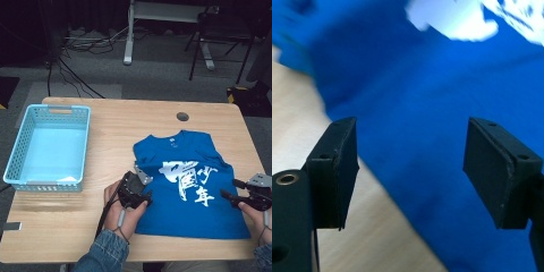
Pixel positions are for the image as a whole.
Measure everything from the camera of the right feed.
Input: I'd like the distance from the camera to the blue cloth at [491, 90]. Give it in mm.
Output: 153
Input: What distance separates the spot at [475, 222] from the camera, in mm?
Output: 123
Input: Please determine whether the spot at [395, 17] is closer to the camera than the spot at [469, 233]. (yes/no)
Output: no
Input: The spot at [505, 220] nearer to the lens than the spot at [402, 33]? (yes/no)
Output: yes
Input: If you measured straight from the spot at [505, 220] to the blue cloth at [491, 90] with a ruler, what would you get, in mm?
Output: 92
Input: What's the distance to the spot at [402, 108] from the camera position, in mm?
Output: 147
